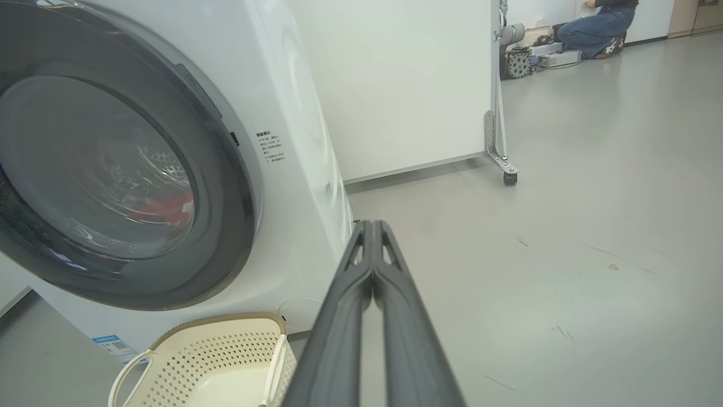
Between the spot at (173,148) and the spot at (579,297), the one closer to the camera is the spot at (173,148).
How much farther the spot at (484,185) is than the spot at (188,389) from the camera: 48.5 centimetres.
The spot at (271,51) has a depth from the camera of 34.7 centimetres.
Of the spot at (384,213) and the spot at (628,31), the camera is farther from the spot at (628,31).
